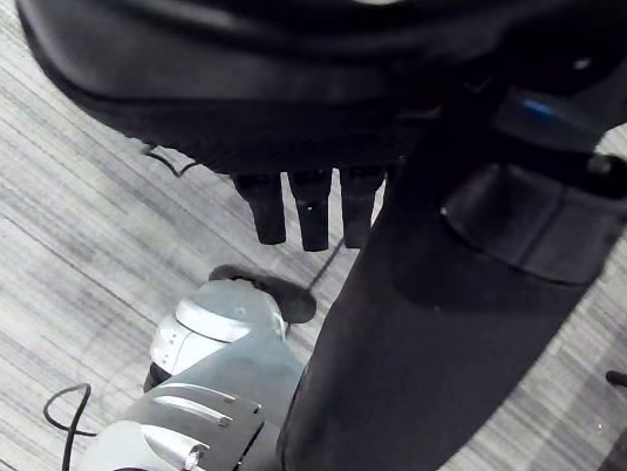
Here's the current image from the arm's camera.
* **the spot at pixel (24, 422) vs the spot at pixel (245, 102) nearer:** the spot at pixel (245, 102)
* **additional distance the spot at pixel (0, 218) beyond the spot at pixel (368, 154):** 537 mm
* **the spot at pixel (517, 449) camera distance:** 709 mm
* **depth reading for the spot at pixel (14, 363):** 621 mm
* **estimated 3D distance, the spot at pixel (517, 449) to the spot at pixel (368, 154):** 895 mm
